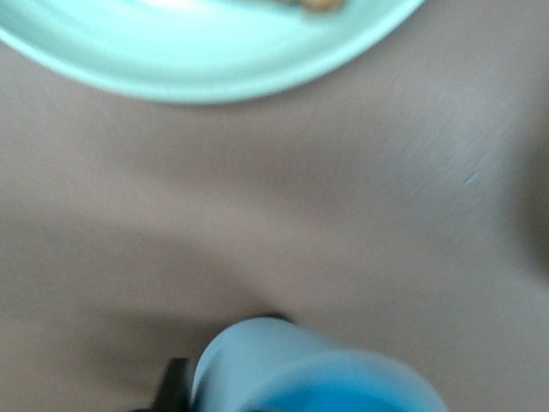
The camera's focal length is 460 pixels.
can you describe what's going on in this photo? it's a slightly blurry close-up of a plain greyish-brown surface. part of a mint-green plate with a bit of something brownish on it shows at the top, and a light blue cup is at the bottom edge. there's also a dark shape next to the cup, probably part of the gripper.
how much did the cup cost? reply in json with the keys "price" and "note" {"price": null, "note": "can't tell the price from a photo"}
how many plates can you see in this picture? just one
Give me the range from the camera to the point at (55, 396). 19 cm
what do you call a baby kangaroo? a joey
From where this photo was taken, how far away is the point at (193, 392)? 17 cm
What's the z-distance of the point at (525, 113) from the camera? 19 cm
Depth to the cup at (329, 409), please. 18 cm
